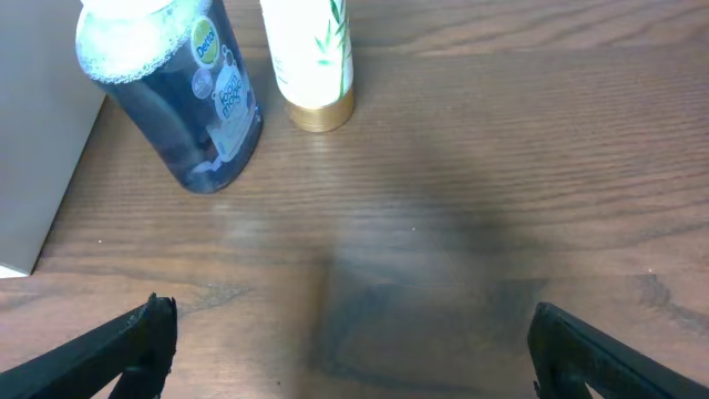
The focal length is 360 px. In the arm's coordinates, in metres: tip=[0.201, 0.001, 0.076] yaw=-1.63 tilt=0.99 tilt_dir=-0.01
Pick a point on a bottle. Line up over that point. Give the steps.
Bottle: pixel (158, 55)
Going straight down, the gripper lands at: (363, 370)
Gap right in the picture ~ -0.082 m
Gap up in the picture ~ 0.109 m
Picture right, in the arm's axes = (cos(yaw), sin(yaw)) = (cos(-1.63), sin(-1.63)) = (-0.059, -0.998)
Picture up, in the arm's axes = (-sin(yaw), cos(yaw)) = (0.998, -0.059)
Move = gap right * picture right + gap up * picture up = -0.082 * (-0.059, -0.998) + 0.109 * (0.998, -0.059) = (0.114, 0.075) m
Target = tip + move = (0.201, 0.001) + (0.114, 0.075) = (0.315, 0.076) m
Length of the move = sqrt(0.114**2 + 0.075**2) = 0.136 m
Already lined up (within 0.02 m)? 0.136 >= 0.02, so no
